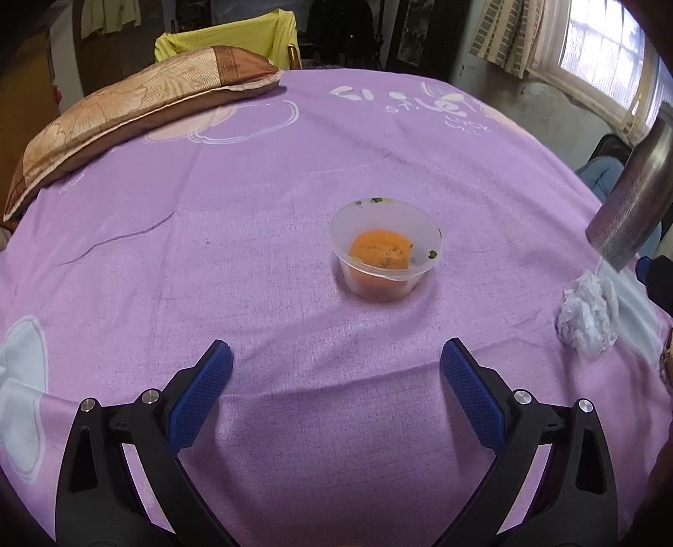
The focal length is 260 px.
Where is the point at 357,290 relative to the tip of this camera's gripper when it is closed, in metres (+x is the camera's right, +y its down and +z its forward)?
(0.011, -0.024, 0.002)

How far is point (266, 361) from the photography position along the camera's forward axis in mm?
110

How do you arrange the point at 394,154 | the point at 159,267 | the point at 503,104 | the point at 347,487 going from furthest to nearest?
the point at 503,104
the point at 394,154
the point at 159,267
the point at 347,487

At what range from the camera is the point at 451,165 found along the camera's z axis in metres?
0.228

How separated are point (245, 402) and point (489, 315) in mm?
136

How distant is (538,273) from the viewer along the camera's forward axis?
0.151 meters

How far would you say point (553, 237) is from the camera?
6.90 inches

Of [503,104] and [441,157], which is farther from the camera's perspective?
[503,104]

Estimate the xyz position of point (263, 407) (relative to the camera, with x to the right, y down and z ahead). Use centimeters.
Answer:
(-3.2, 6.0, 9.7)

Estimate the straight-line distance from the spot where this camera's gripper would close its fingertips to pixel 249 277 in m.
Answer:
0.058

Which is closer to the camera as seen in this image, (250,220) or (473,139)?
(250,220)

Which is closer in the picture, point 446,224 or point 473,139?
point 446,224

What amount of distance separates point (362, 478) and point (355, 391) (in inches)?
1.60

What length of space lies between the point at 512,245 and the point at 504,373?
0.100 metres

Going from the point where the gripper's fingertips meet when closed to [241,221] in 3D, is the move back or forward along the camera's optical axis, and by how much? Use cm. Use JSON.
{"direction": "forward", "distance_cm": 3.6}

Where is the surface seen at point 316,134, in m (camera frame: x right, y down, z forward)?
(-0.023, -0.145, 0.251)

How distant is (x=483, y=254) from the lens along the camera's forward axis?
157 mm

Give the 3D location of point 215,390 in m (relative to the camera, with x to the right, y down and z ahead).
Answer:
(-0.050, 0.050, 0.090)

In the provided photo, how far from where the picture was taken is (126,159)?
0.767 feet

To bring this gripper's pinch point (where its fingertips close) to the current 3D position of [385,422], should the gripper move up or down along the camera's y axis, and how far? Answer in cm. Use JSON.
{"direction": "down", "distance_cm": 3.2}

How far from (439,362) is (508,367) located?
44mm

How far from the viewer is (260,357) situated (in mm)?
112

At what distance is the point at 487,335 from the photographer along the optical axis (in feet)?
0.405

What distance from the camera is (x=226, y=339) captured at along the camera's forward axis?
0.116 meters

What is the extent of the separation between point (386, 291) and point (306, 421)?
0.236ft

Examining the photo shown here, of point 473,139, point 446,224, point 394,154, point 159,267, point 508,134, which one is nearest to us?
point 159,267
